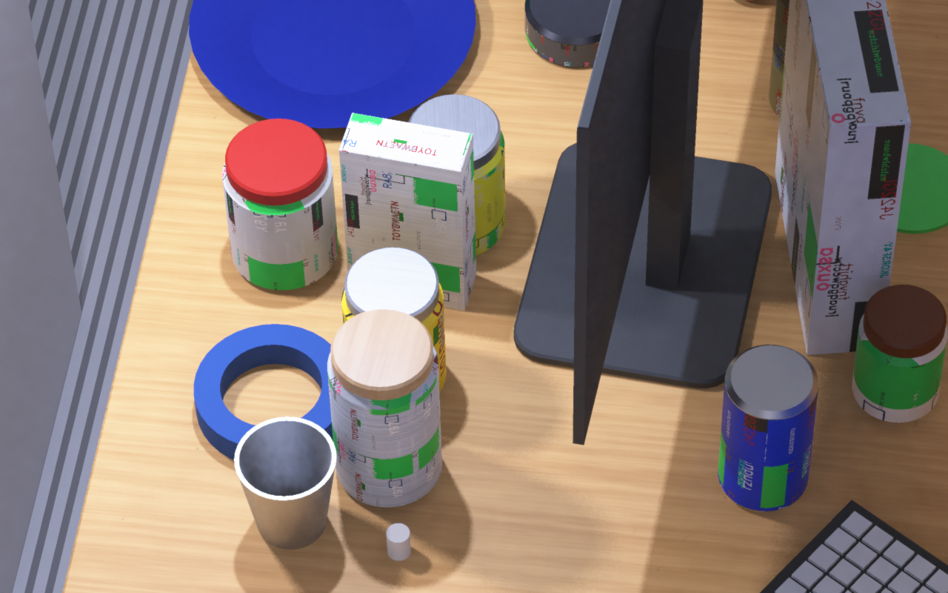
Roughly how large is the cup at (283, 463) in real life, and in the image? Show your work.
Real size ≈ 9.5 cm
Endpoints: (271, 544), (291, 417)
Apparent size = √((291 − 271)² + (544 − 417)²) = 129 px
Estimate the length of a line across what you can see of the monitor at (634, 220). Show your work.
Real size ≈ 17.1 cm
Endpoints: (548, 197), (758, 253)
Apparent size = √((758 − 548)² + (253 − 197)²) = 217 px
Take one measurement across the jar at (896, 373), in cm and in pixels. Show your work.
Real size ≈ 10.5 cm
Endpoints: (889, 421), (910, 285)
Apparent size = √((910 − 889)² + (421 − 285)²) = 138 px
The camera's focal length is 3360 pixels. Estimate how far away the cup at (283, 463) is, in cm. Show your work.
Distance from the camera = focal length × real size / apparent size = 3360 × 9.5 / 129 = 247.4 cm
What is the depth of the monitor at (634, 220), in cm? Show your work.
Distance from the camera = focal length × real size / apparent size = 3360 × 17.1 / 217 = 264.8 cm
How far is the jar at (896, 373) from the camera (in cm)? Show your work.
Distance from the camera = focal length × real size / apparent size = 3360 × 10.5 / 138 = 255.7 cm
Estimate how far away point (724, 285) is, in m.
2.562
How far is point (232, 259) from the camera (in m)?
2.585
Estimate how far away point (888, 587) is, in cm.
238.4
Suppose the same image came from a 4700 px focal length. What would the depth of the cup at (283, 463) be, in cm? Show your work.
Distance from the camera = focal length × real size / apparent size = 4700 × 9.5 / 129 = 346.1 cm
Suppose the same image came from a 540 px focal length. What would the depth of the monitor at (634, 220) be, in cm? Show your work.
Distance from the camera = focal length × real size / apparent size = 540 × 17.1 / 217 = 42.6 cm
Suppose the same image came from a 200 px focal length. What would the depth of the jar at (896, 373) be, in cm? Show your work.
Distance from the camera = focal length × real size / apparent size = 200 × 10.5 / 138 = 15.2 cm
